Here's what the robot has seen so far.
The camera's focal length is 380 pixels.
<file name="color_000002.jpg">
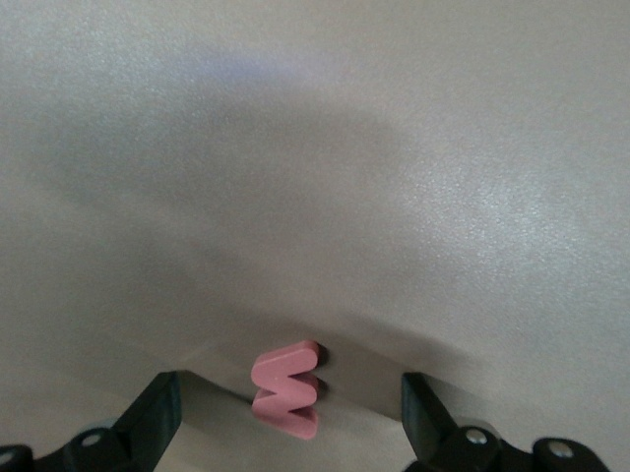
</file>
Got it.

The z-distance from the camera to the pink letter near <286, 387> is 136 mm.
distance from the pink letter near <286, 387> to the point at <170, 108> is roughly 106 mm
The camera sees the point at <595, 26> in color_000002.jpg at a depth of 119 mm.
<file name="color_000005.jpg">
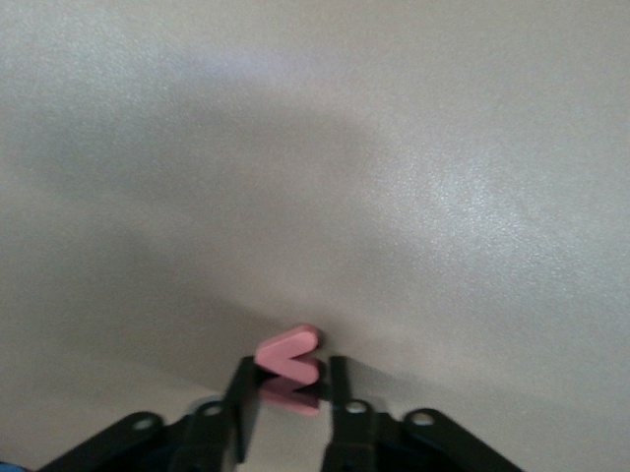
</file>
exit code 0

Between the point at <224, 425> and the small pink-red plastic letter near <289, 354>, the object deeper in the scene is the small pink-red plastic letter near <289, 354>.
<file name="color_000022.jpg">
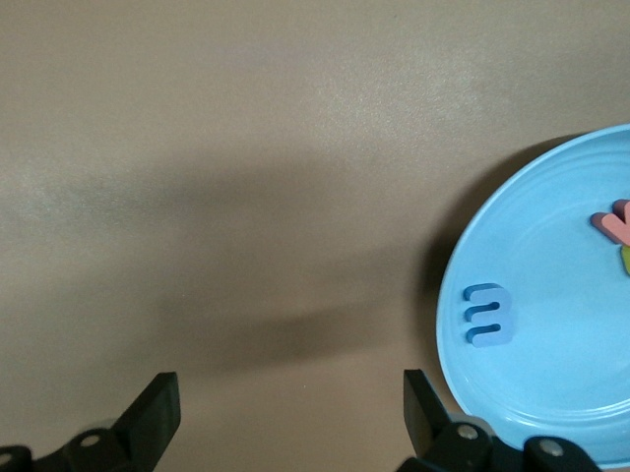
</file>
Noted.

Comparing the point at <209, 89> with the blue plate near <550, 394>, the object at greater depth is the blue plate near <550, 394>.
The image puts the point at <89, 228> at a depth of 216 mm.
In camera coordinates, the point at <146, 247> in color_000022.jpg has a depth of 219 mm.
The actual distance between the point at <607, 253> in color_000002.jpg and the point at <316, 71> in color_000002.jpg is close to 117 mm.
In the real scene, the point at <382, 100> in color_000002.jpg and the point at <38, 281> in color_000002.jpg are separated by 143 mm, point to point.
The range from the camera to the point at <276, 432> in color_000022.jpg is 245 mm.
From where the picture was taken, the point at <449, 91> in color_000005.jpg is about 138 mm away.
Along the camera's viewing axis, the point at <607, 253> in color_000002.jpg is 130 mm out.
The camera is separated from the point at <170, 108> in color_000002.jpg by 131 mm.
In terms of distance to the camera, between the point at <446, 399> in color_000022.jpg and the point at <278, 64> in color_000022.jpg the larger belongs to the point at <446, 399> in color_000022.jpg.
